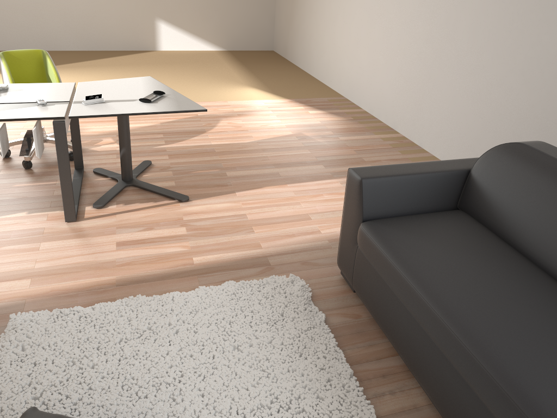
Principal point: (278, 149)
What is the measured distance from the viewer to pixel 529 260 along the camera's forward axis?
2.03 m

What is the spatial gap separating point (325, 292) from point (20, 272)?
1.60m

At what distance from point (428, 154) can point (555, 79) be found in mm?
1463

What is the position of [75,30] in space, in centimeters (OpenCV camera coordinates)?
(-331, -194, 782)

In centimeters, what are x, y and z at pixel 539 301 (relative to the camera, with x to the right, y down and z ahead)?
(97, 56, 178)

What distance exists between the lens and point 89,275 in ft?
8.30

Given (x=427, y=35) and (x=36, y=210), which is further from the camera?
(x=427, y=35)

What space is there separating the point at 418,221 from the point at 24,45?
24.5ft

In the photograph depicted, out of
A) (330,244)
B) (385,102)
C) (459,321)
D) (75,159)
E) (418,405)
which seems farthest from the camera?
(385,102)

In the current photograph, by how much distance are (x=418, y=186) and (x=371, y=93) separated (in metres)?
3.20

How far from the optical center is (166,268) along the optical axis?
8.60 ft

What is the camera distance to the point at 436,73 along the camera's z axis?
430cm

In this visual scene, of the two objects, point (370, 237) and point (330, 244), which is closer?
point (370, 237)

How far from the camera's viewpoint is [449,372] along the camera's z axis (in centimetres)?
171

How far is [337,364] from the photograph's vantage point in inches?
79.5

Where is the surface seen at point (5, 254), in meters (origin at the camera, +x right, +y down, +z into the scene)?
(-1.51, 0.58, 2.65)

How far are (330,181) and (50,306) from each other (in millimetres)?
2166

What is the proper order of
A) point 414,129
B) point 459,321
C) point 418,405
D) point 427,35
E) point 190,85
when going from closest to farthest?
1. point 459,321
2. point 418,405
3. point 427,35
4. point 414,129
5. point 190,85

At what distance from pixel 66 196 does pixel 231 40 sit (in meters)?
6.16

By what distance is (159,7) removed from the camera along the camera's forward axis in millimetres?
8072

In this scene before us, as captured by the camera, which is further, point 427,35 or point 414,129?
point 414,129

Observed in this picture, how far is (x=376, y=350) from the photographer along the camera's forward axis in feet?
7.05

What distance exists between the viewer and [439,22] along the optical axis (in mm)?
4206
